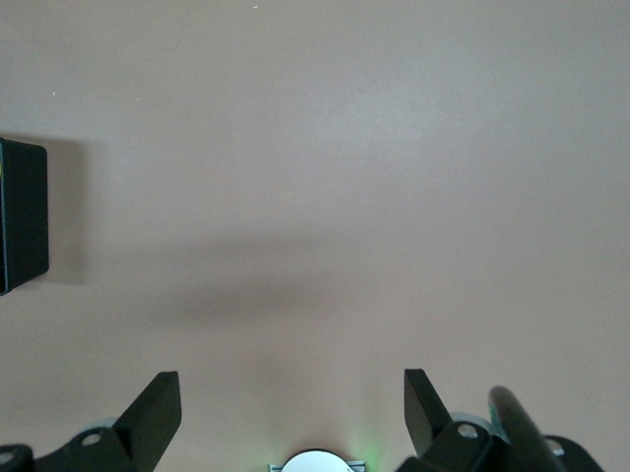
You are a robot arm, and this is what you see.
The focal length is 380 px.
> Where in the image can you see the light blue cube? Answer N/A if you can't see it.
N/A
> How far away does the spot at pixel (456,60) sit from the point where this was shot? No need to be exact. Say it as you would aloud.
Sixty centimetres
